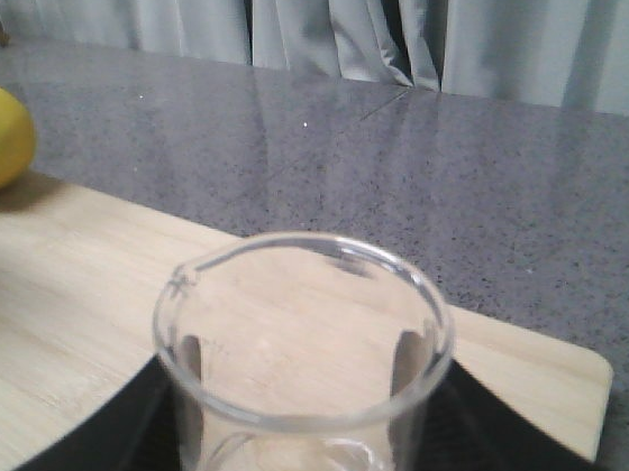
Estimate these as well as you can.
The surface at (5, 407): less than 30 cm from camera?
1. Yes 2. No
1. Yes
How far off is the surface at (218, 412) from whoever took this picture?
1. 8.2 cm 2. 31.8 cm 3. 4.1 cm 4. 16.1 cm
1. 8.2 cm
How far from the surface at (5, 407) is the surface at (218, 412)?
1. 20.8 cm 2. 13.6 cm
2. 13.6 cm
